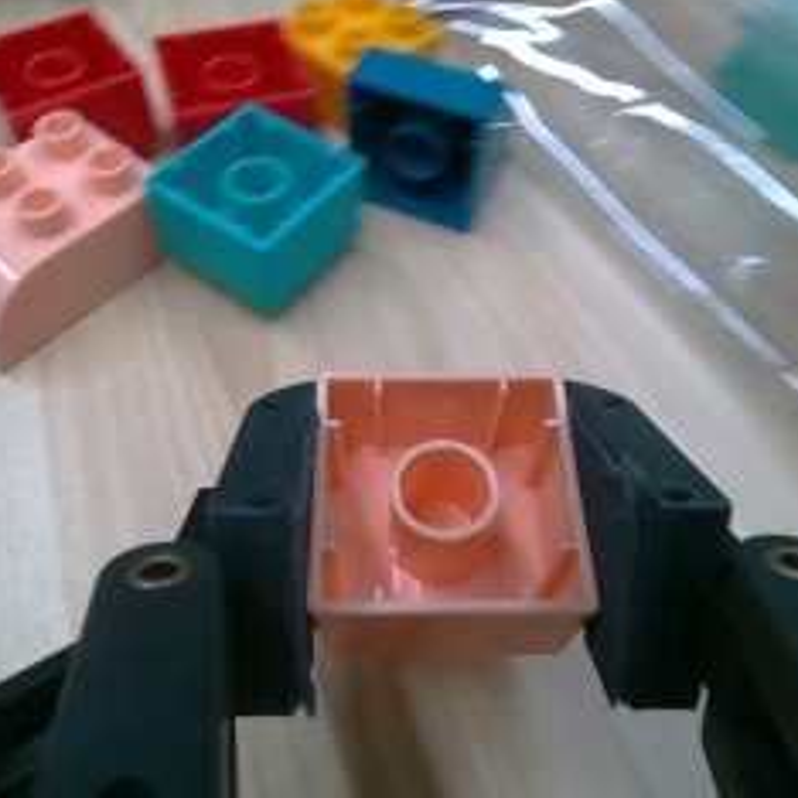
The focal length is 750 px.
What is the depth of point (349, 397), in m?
0.098
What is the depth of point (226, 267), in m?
0.148
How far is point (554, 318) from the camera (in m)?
0.158
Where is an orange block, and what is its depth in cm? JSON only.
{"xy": [472, 533], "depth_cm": 8.5}
